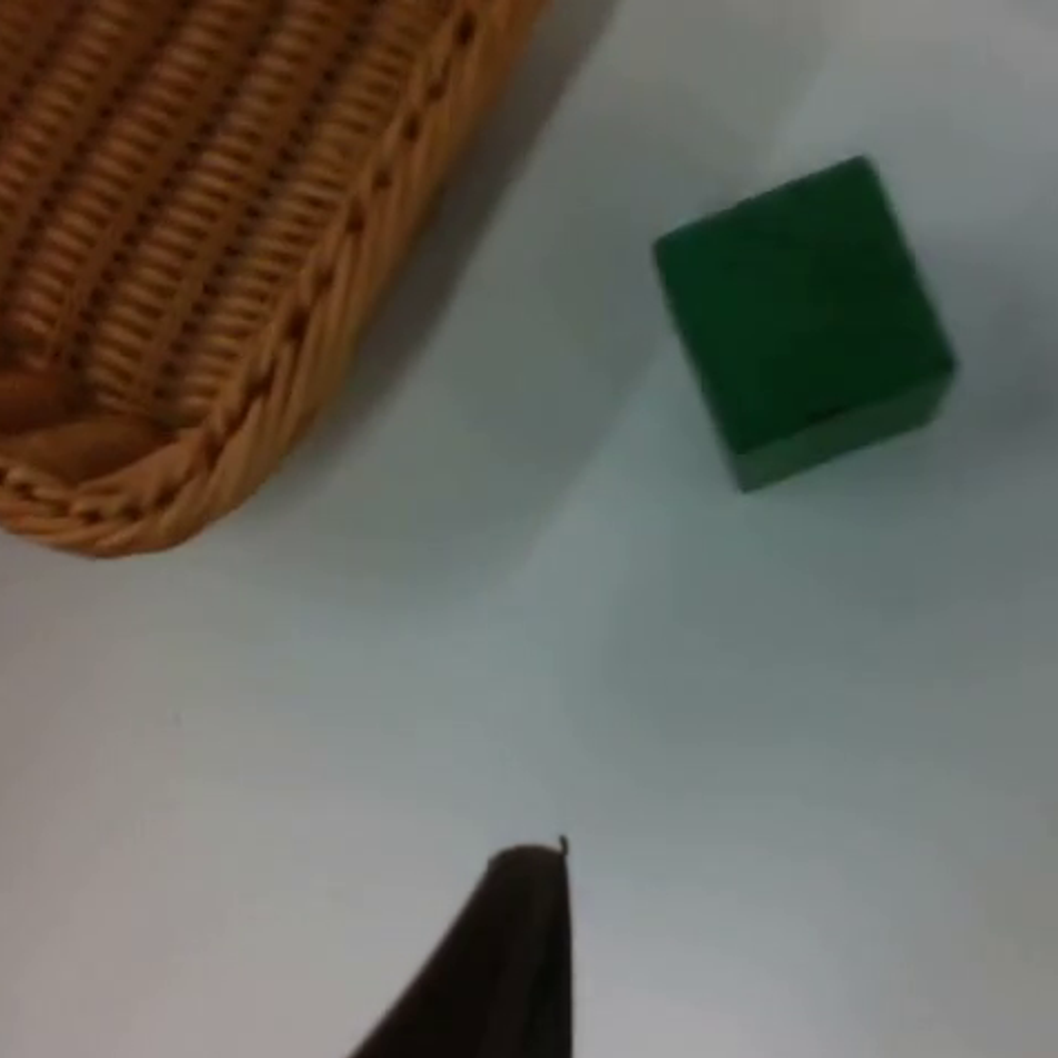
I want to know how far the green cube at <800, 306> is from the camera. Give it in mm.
Depth: 274 mm.
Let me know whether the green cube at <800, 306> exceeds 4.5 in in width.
no
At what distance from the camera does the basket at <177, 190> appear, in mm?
Approximately 335 mm.
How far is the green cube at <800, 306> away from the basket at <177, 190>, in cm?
Straight line: 16.2 cm.
